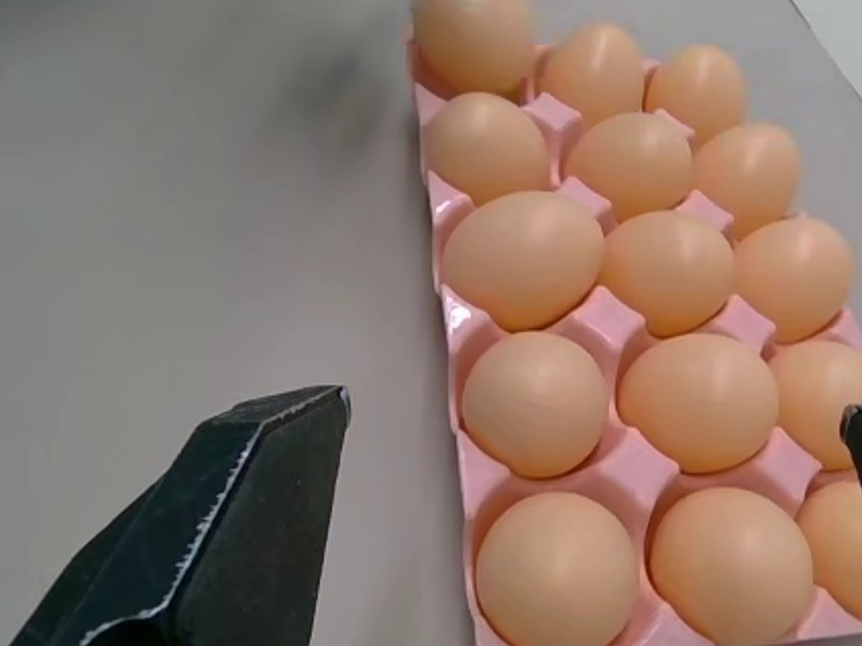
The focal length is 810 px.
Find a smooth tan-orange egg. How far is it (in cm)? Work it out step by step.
Position in the image: (667, 267)
Endpoints: (624, 223), (717, 312)
Size in the image = sqrt((717 - 624)^2 + (312 - 223)^2) = 129 px
Real size ≈ 3.9 cm
Distance = focal length * real size / size in the image = 810 * 3.9 / 129 = 24.5 cm
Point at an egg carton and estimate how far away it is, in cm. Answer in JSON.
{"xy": [626, 473], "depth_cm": 20.7}
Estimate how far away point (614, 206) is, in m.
0.26
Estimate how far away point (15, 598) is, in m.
0.18
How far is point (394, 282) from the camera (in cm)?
26.5
